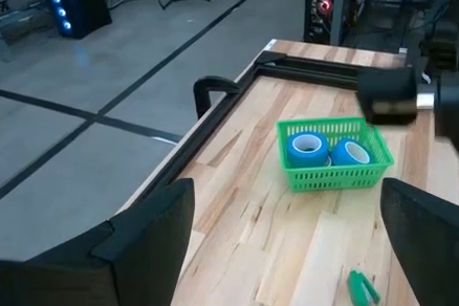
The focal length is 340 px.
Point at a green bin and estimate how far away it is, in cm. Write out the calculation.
Location: (290, 174)
Edge pixels: (279, 156), (388, 149)
Size in pixels = √((388 − 279)² + (156 − 149)²) = 109 px
True size ≈ 15.3 cm
Distance = focal length × true size / size in pixels = 340 × 15.3 / 109 = 47.7 cm
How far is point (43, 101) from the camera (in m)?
2.383
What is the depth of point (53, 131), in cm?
209.3
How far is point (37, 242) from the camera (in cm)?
146.1
